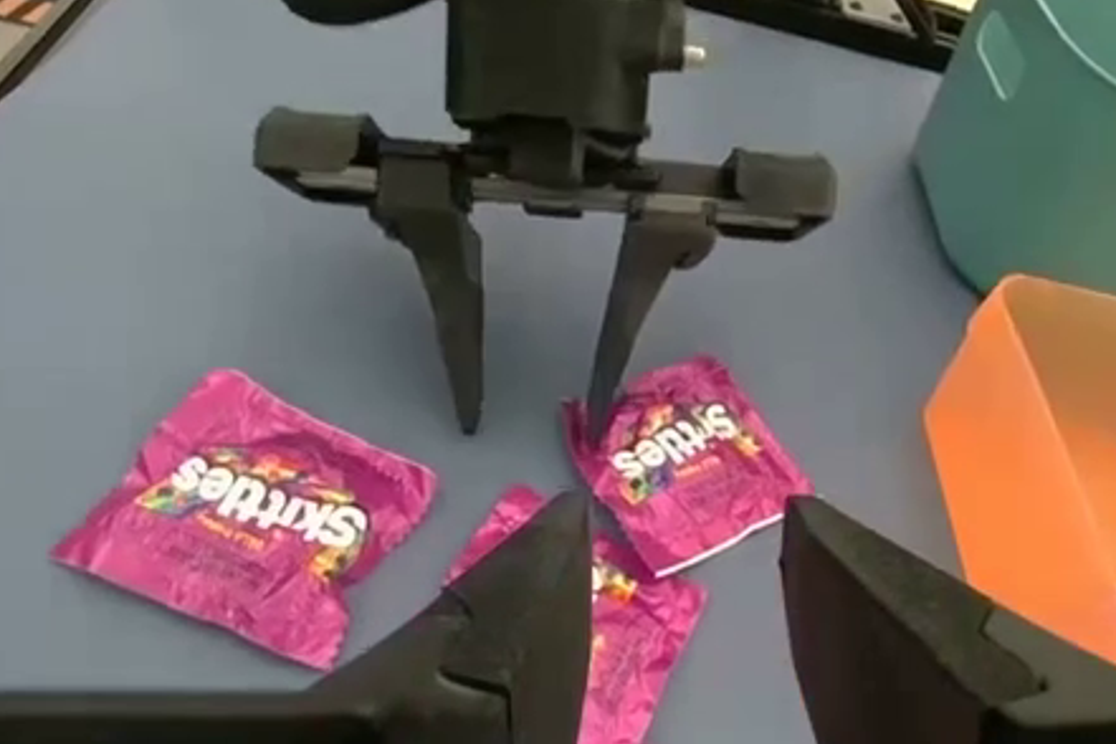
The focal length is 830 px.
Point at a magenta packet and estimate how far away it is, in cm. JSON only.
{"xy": [261, 507], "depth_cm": 23.5}
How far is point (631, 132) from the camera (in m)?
0.236
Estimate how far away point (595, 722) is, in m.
0.225
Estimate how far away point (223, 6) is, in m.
0.391
